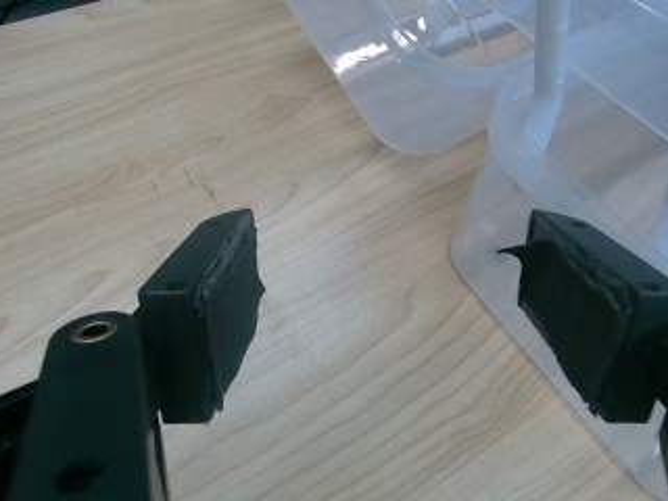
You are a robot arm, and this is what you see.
(1) 20 centimeters — is point [399, 88] closer than that to the camera?
Solution: no
(2) Camera-wise, point [527, 464] or point [347, 97], which is closer?
Solution: point [527, 464]
(3) What depth would a depth sensor at the camera report for point [186, 272]?
Solution: 8.1 centimeters
(4) Compute the depth of point [443, 136] in camera coordinates.
Solution: 30.5 centimeters
